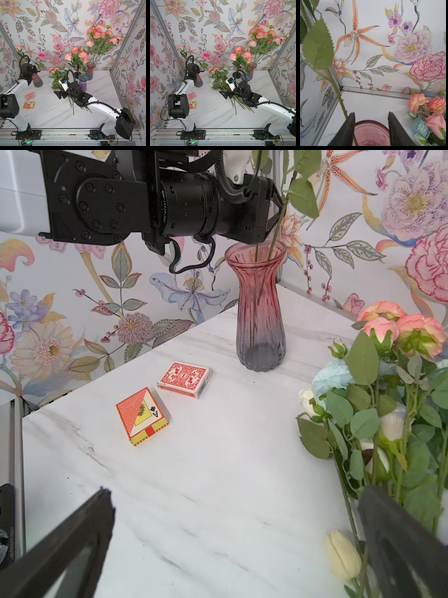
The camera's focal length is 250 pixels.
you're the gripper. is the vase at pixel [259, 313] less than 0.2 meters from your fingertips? no
